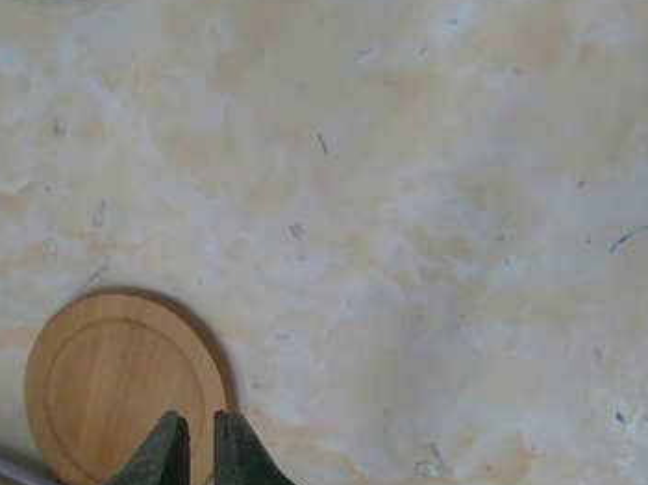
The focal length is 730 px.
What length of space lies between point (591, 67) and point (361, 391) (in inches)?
4.98

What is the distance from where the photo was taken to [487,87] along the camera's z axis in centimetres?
24.8

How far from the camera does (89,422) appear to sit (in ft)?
0.90

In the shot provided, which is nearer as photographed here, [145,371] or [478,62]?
[478,62]

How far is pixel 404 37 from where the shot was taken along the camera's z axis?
0.25 m

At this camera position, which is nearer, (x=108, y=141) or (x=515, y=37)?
(x=515, y=37)

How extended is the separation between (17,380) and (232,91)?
0.15 meters

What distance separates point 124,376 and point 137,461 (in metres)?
0.17

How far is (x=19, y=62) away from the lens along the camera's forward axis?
281 millimetres

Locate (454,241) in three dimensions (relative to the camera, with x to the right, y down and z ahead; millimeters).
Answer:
(42, 0, 251)

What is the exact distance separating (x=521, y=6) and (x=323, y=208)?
88mm

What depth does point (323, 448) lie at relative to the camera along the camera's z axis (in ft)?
0.86

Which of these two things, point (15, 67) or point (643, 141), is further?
point (15, 67)

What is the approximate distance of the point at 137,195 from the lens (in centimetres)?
27.3

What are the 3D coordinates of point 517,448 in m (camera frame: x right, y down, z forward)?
(0.065, 0.070, 0.249)

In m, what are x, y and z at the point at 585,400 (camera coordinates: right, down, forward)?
(0.084, 0.052, 0.244)

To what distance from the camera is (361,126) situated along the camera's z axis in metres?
0.26

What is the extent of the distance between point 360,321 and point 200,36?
117 millimetres

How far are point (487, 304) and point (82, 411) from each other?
0.16m

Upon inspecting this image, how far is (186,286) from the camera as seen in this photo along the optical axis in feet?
0.89

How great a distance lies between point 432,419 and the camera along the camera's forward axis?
0.25 m
